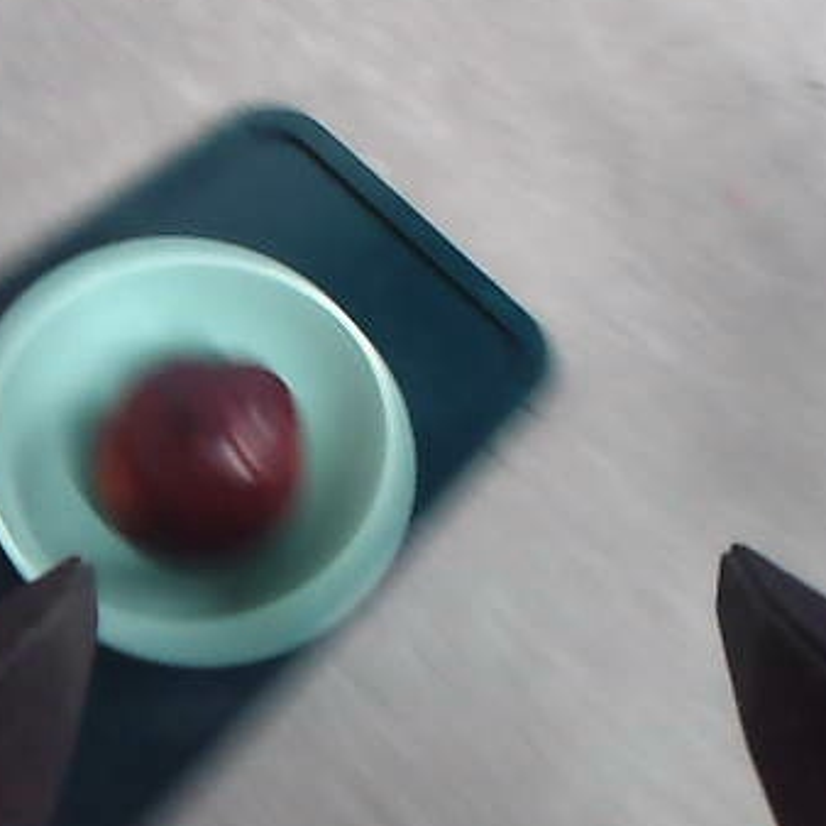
Prompt: Could a parallel gripper set to 4 in close around the plum at pixel (201, 453)?
Response: yep

Prompt: What's the camera's distance to the bowl at pixel (348, 343) in inches? A rough figure will do.
Response: about 14 in

